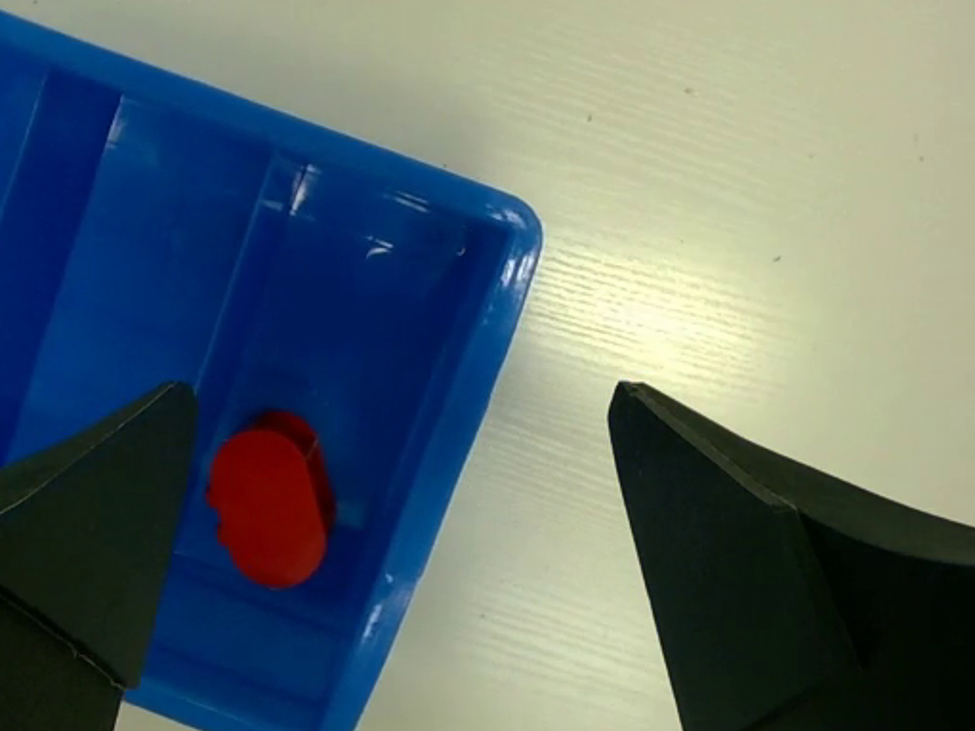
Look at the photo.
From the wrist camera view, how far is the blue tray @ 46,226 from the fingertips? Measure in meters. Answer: roughly 0.200 meters
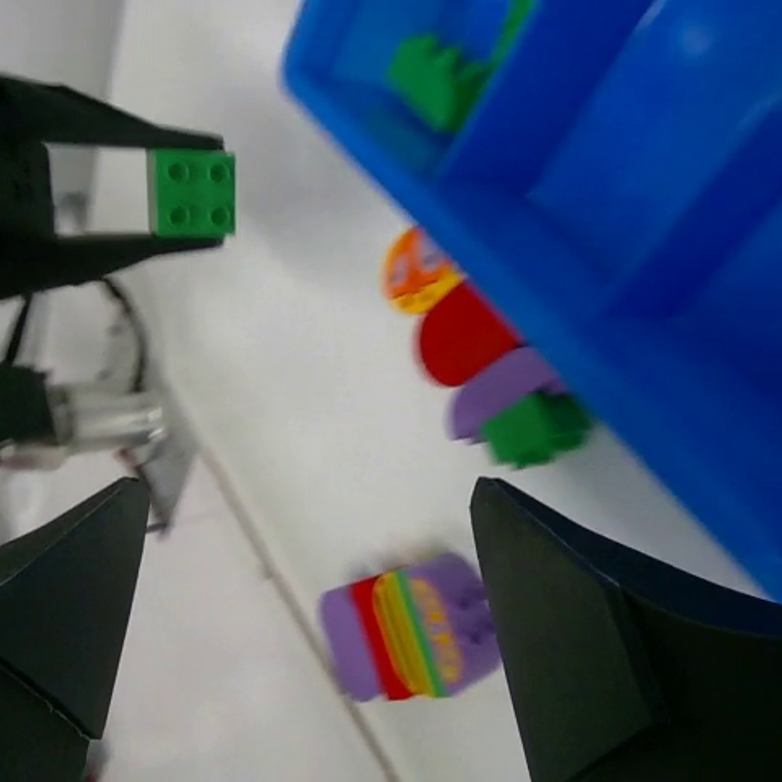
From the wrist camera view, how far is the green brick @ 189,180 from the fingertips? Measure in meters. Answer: roughly 0.151 meters
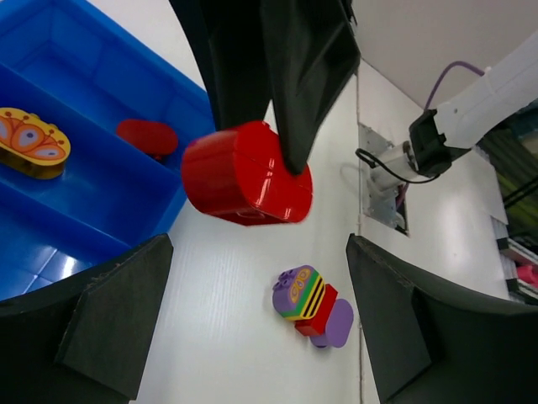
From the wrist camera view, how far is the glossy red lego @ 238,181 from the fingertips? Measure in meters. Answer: roughly 0.034 meters
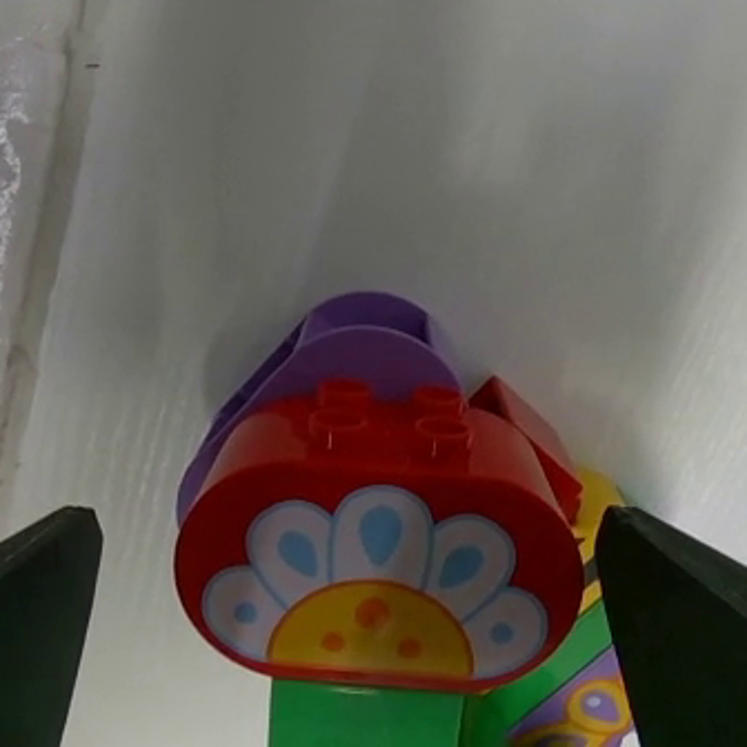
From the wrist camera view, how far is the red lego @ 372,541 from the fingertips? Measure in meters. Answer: roughly 0.018 meters
